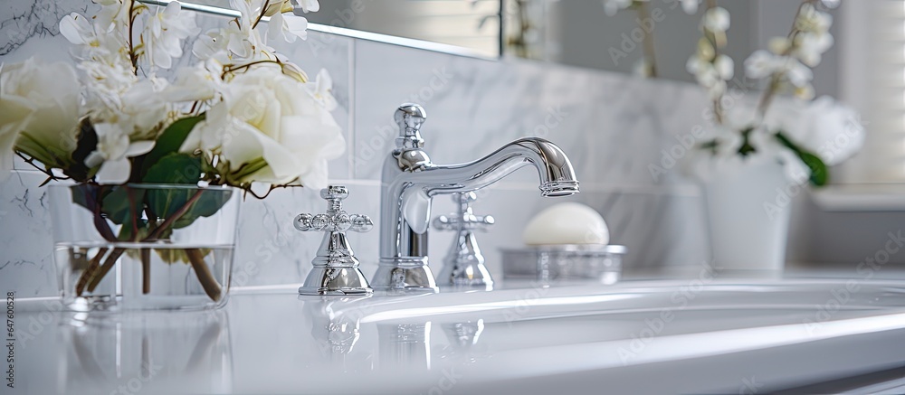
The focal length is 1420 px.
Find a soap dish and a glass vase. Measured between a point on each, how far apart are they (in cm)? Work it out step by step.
Soap dish: pixel (564, 262), depth ≈ 134.3 cm
Glass vase: pixel (143, 246), depth ≈ 92.3 cm
Offset across the image ≈ 30.8 cm
Depth offset = 134.3 − 92.3 = 42.0 cm
Total distance = √(offset across the image² + depth offset²) = √(30.8² + 42.0²) = 52.1 cm
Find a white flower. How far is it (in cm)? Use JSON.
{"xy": [270, 130], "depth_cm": 92.6}
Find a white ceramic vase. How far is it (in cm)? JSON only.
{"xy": [749, 217], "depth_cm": 159.0}
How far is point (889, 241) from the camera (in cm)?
180.1
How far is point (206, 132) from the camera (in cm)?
90.8
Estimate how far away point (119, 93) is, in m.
0.915
